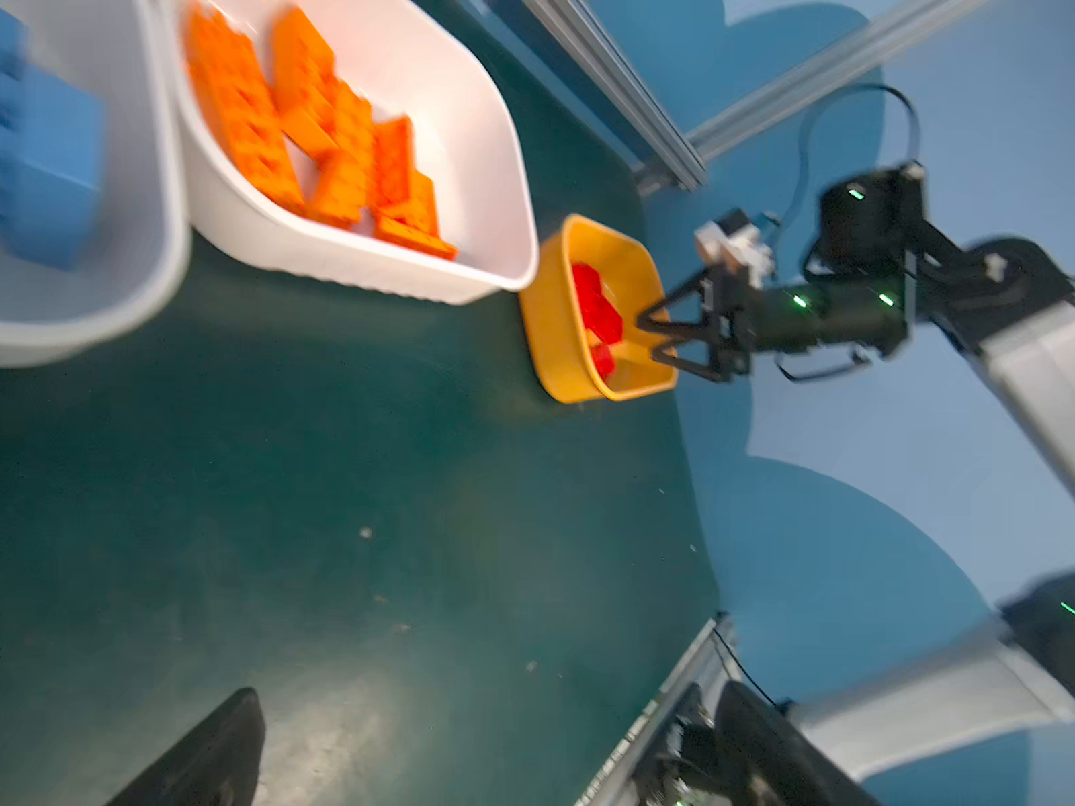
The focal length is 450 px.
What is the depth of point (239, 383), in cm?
23.0
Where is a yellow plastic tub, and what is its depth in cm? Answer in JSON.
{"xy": [549, 309], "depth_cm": 40.0}
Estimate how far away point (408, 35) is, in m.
0.301
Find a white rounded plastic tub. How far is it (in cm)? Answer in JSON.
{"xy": [406, 65], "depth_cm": 32.1}
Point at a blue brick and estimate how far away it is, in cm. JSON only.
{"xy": [43, 136], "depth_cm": 13.7}
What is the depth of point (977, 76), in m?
0.546
